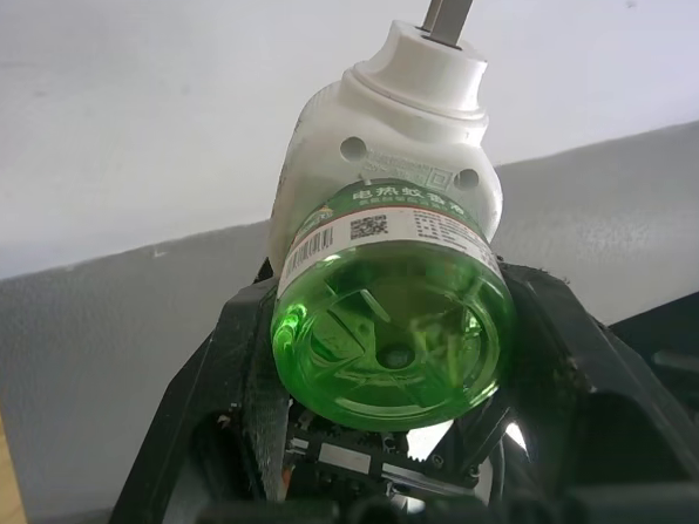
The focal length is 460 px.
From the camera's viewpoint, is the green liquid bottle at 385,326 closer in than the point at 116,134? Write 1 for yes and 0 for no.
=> 1
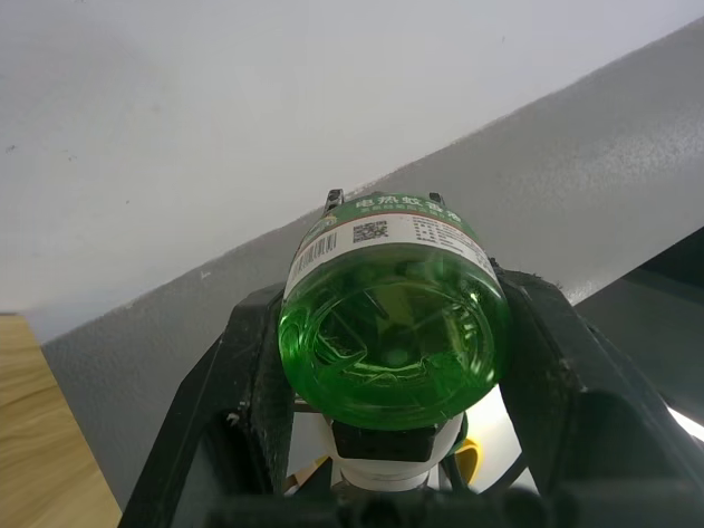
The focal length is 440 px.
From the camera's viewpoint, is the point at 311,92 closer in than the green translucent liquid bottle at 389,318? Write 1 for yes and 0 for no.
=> 0
